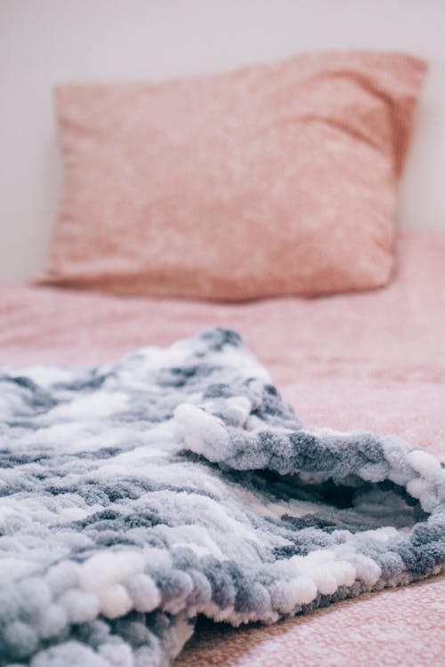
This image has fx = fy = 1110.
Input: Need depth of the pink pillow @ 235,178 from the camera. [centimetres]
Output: 197 cm.
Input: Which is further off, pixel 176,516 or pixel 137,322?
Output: Pixel 137,322.
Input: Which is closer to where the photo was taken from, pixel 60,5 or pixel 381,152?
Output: Pixel 381,152.
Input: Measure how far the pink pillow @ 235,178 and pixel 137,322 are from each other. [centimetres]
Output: 32 cm.
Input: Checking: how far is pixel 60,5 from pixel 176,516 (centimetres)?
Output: 168 cm.
